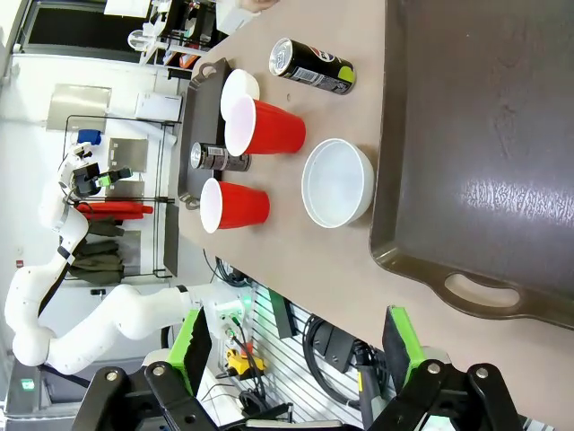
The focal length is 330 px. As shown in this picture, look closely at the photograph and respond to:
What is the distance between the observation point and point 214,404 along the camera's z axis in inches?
41.16

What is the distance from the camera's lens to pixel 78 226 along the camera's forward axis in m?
0.794

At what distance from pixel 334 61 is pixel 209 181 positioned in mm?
306

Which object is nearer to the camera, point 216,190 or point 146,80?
point 216,190

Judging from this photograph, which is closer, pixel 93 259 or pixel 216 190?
pixel 216 190

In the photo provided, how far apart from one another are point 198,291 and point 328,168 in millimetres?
649

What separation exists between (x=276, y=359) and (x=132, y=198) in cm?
375.6

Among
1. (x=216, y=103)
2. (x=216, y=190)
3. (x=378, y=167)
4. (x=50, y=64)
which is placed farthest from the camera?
(x=50, y=64)

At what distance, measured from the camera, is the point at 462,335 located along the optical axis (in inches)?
11.88

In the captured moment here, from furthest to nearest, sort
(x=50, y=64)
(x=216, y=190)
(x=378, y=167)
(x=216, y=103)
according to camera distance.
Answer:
1. (x=50, y=64)
2. (x=216, y=103)
3. (x=216, y=190)
4. (x=378, y=167)

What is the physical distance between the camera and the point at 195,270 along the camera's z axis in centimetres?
359.4

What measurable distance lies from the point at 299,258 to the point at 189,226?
1.760 feet

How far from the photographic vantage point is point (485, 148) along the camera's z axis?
0.922ft

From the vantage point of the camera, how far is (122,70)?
3641 millimetres

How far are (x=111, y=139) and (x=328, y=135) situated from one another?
4.118 metres

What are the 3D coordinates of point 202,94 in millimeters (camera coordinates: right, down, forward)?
(-259, -372, 875)

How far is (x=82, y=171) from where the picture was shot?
0.747 metres

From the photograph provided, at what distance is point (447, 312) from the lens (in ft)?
1.044

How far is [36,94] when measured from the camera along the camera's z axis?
117.91 inches

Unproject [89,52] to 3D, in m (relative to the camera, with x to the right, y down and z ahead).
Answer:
(-2.700, -2.273, 3.336)

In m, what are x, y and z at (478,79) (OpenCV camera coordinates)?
(0.196, -0.150, 0.279)

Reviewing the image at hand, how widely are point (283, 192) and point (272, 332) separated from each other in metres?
0.467

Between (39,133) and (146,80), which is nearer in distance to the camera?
(39,133)
